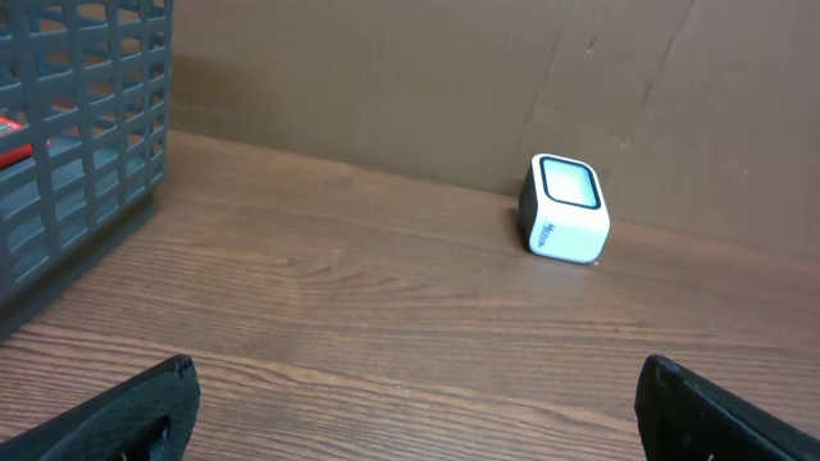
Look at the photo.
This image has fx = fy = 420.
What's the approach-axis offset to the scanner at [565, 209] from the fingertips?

37.0 cm

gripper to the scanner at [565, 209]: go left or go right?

right

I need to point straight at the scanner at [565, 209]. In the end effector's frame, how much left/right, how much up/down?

17.7 cm right; 11.5 cm down

